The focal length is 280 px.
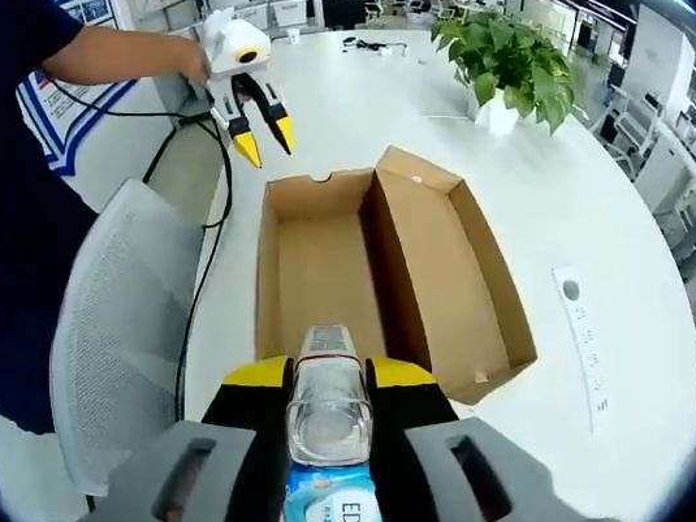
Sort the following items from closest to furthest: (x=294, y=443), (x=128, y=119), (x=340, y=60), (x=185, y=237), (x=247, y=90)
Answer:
(x=294, y=443)
(x=247, y=90)
(x=185, y=237)
(x=340, y=60)
(x=128, y=119)

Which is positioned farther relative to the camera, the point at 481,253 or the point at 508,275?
the point at 481,253

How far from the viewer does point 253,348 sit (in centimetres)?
32.4

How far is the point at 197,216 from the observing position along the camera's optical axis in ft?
4.712

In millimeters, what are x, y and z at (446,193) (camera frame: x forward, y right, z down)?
(423, 165, -109)

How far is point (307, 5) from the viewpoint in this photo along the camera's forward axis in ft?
5.203

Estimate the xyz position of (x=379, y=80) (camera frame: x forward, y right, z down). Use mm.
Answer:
(724, 108, -565)

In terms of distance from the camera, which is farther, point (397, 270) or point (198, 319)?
point (198, 319)

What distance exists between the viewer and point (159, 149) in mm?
1767

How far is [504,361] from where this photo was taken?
28.0cm

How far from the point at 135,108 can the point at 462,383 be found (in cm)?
237.1

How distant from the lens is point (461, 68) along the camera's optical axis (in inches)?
19.78

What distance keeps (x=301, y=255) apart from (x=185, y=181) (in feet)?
5.592

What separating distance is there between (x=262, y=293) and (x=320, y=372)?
19.4 centimetres

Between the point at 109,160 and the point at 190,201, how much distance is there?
68.0cm

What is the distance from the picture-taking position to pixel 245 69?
25.7 centimetres

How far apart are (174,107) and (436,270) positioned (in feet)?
8.995

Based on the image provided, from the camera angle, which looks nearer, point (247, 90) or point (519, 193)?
point (247, 90)

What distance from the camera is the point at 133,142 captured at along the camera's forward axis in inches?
55.54

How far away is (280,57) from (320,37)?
0.416 meters

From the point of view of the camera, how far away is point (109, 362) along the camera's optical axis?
0.225 m

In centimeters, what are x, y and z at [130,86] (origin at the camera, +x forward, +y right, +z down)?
(121.1, -157.8, -124.9)

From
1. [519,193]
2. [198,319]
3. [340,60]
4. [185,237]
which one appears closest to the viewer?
[198,319]
